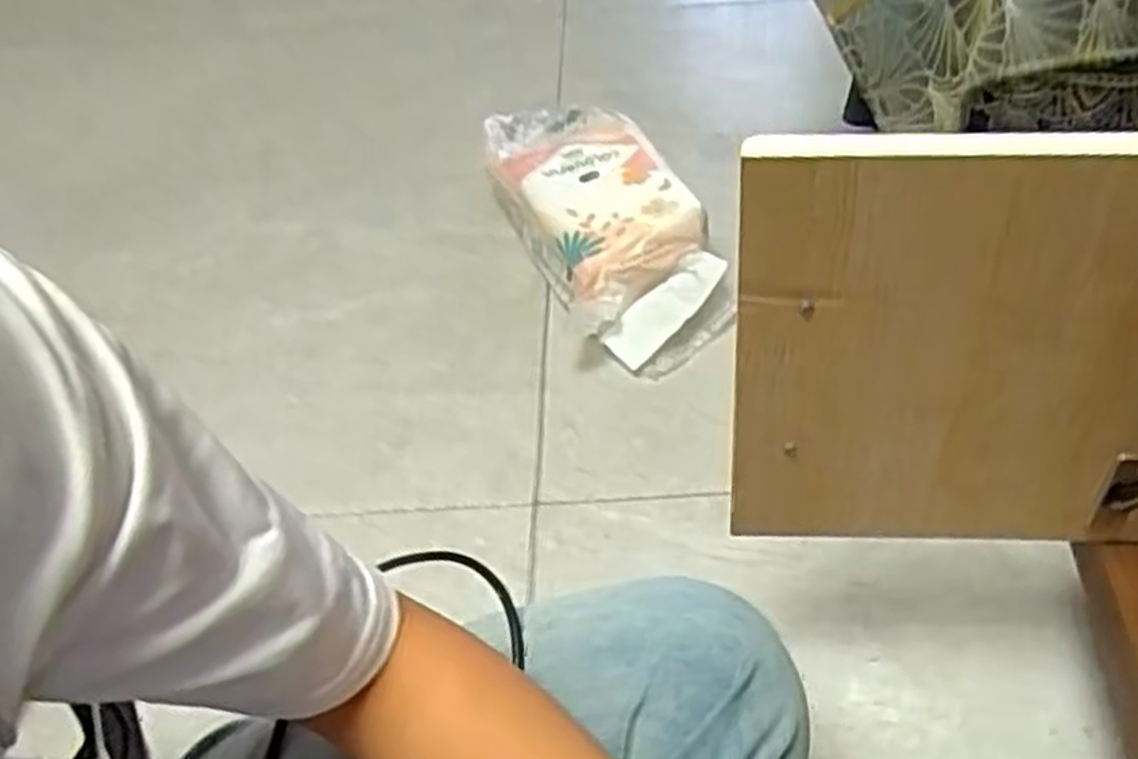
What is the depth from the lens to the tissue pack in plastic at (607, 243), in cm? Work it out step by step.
Edge pixels: (498, 113), (670, 371)
True span parallel to the image plane ~ 29.3 cm
Apparent span = sqrt((670 - 498)**2 + (371 - 113)**2) = 310 px
Focal length ~ 980 px
Depth = focal length * true span / apparent span = 980 * 29.3 / 310 = 92.6 cm
